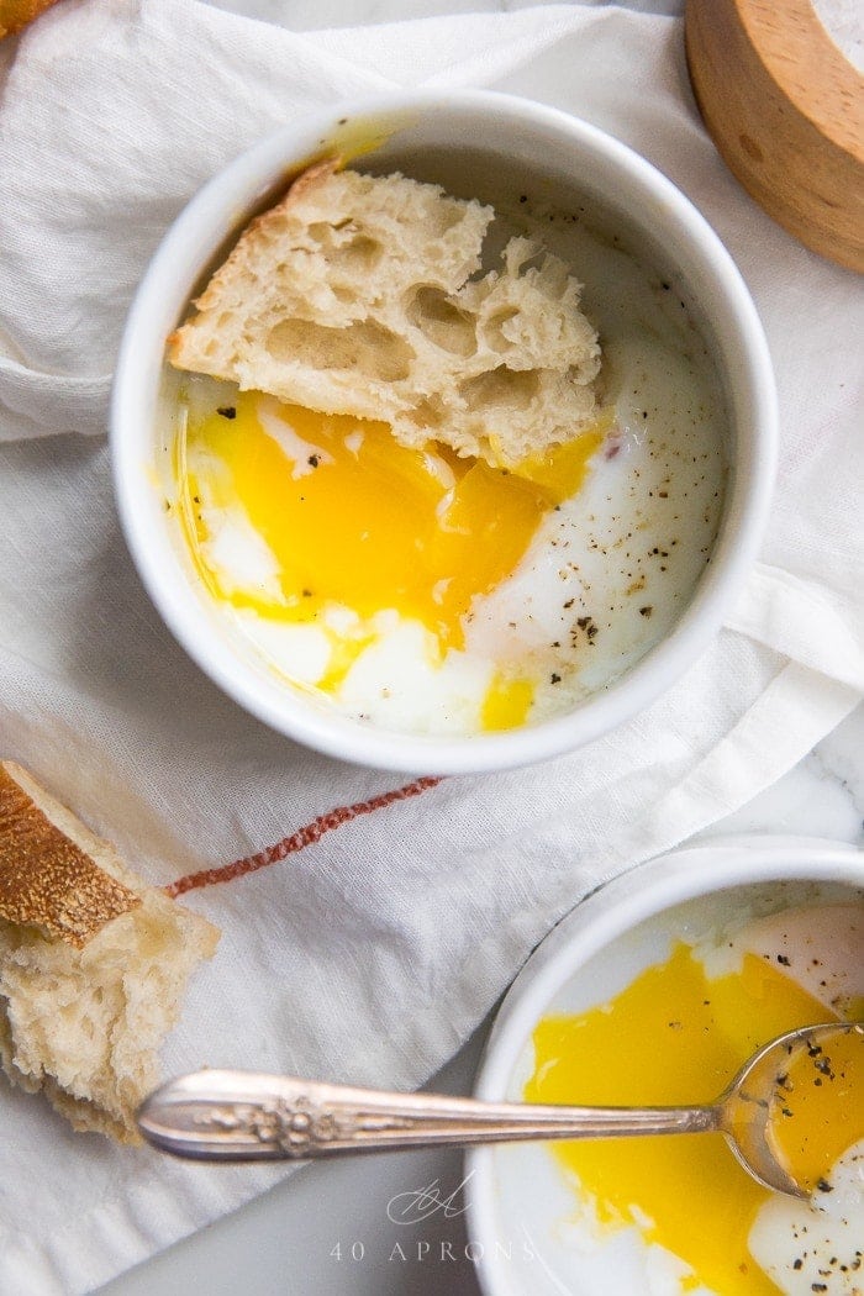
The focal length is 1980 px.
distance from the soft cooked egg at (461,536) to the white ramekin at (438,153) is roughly 6 centimetres
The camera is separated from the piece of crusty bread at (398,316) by 31 centimetres.
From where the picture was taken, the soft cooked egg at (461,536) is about 32 centimetres away.
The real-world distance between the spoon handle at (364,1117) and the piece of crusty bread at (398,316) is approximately 12 centimetres.
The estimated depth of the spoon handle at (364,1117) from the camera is 30 centimetres.
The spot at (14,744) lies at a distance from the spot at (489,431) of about 10 centimetres.
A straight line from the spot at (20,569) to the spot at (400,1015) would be 10 centimetres long.
